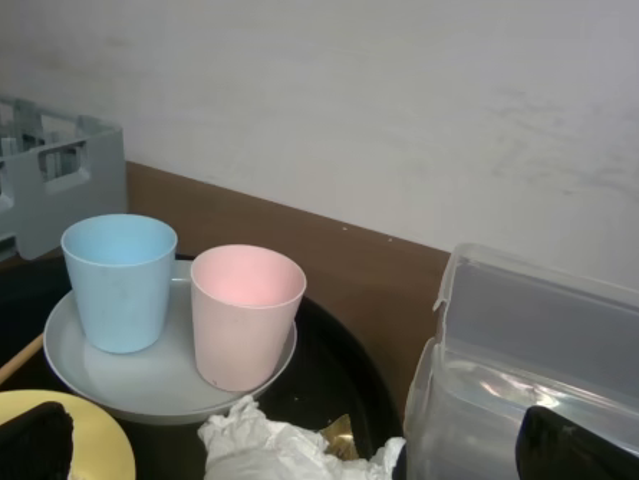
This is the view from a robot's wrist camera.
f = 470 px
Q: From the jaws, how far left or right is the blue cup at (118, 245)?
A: Left by 13.3 centimeters
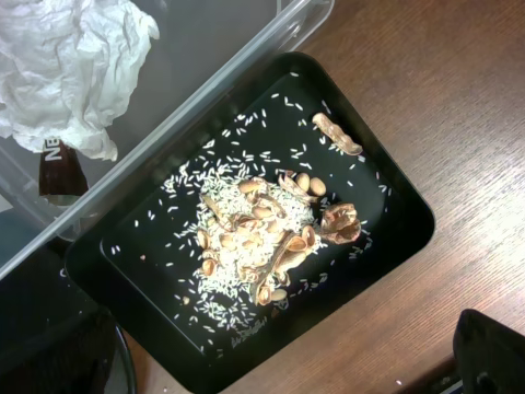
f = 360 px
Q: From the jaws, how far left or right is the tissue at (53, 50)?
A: Left by 15.7 centimeters
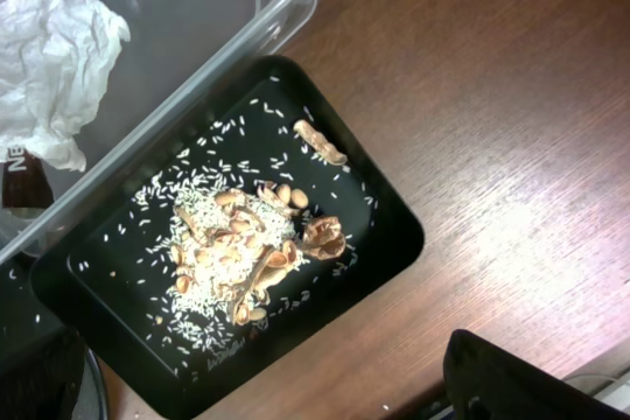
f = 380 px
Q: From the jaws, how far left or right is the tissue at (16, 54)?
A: Left by 15.7 centimeters
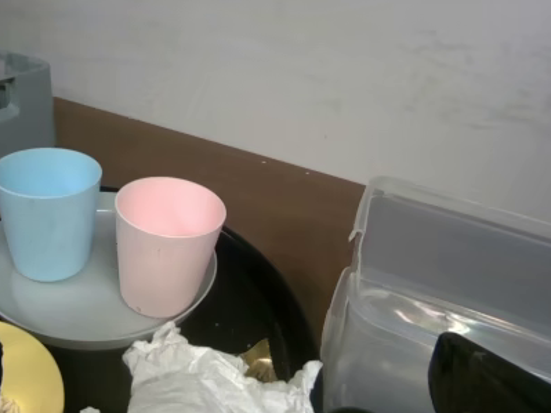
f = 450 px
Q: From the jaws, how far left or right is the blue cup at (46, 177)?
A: Left by 13.3 centimeters
